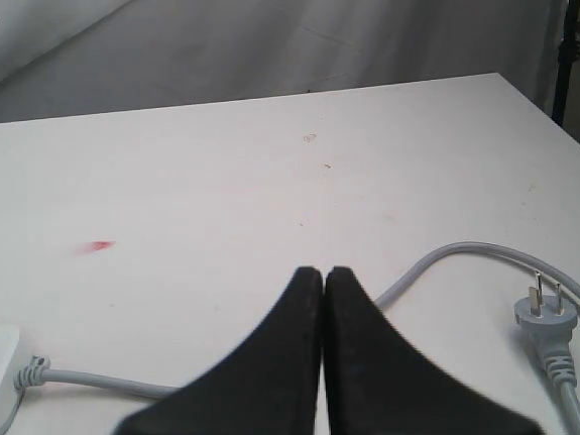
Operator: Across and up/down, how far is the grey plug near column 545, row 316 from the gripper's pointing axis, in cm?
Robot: Shift 13.5 cm to the right and 10.2 cm down.
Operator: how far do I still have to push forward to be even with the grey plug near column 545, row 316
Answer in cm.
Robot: 15.0 cm ahead.
